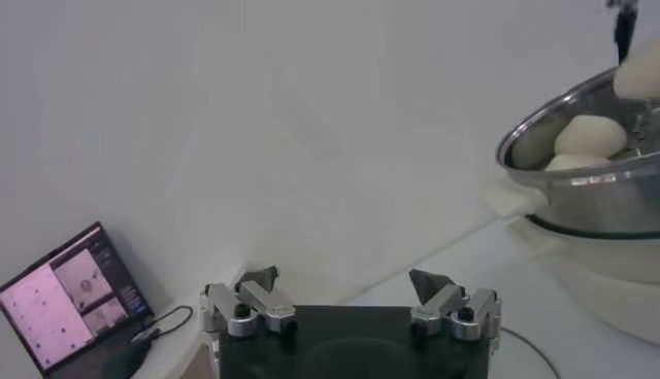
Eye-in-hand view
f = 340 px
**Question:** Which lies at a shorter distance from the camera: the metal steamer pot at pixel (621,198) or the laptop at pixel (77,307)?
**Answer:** the metal steamer pot

